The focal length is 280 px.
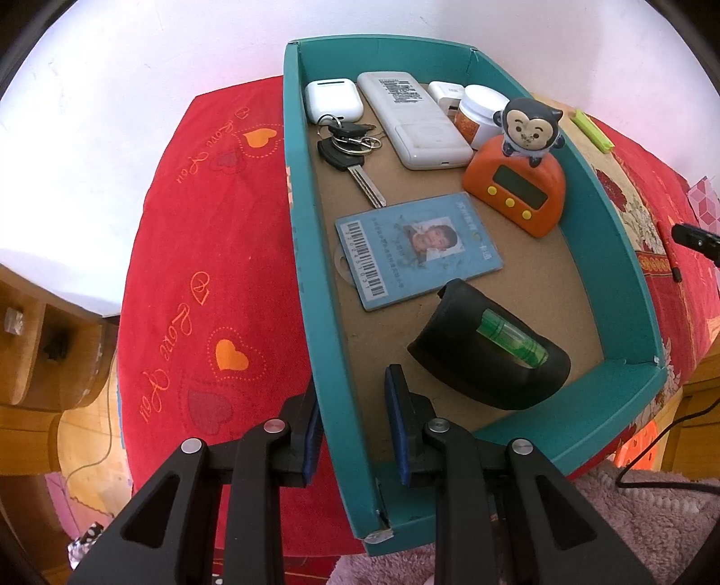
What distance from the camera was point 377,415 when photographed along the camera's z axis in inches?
4.65

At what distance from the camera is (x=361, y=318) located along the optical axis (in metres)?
0.13

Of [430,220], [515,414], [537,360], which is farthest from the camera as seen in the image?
[430,220]

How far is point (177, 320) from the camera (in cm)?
12.9

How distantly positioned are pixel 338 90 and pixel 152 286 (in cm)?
18.7

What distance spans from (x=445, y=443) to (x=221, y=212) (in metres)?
0.17

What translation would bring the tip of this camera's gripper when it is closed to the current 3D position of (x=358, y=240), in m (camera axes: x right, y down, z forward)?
(-0.001, -0.065, 0.010)

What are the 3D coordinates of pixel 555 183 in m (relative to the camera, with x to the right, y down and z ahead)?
(0.111, -0.066, 0.119)

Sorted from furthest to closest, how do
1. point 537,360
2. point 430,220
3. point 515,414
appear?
1. point 430,220
2. point 515,414
3. point 537,360

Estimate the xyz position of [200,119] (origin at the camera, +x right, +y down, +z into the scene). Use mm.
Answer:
(-149, -166, 184)

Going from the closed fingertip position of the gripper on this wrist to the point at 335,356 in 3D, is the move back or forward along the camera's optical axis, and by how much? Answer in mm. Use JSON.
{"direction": "back", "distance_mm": 52}

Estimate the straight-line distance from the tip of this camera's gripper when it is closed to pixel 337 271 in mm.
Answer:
50

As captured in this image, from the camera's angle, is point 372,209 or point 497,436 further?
point 372,209

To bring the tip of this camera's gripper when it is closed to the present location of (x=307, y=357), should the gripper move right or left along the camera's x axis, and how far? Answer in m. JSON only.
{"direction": "left", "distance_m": 0.025}

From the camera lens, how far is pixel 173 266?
0.453 ft

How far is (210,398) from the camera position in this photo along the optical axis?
0.387ft

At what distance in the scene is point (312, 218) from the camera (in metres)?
0.09

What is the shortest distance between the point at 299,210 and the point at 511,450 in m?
0.10

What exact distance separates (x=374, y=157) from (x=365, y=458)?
16.7cm

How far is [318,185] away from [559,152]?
168mm

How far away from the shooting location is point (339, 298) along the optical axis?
0.13m

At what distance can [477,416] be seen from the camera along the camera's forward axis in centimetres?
11.7

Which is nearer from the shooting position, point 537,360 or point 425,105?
point 537,360

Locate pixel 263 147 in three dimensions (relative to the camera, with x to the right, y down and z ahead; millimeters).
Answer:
(-70, -109, 168)

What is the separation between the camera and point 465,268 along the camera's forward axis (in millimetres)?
139

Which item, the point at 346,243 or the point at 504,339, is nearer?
the point at 504,339
